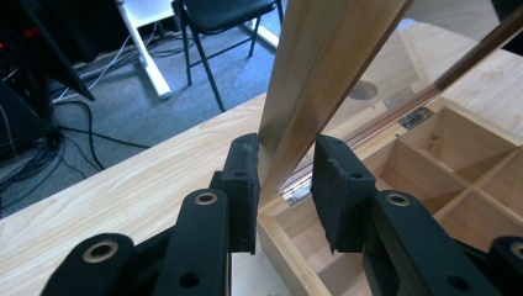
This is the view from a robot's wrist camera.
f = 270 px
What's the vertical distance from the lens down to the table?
It's 262 mm up.
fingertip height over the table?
The drop is 170 mm.
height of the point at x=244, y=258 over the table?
It's 0 mm up.
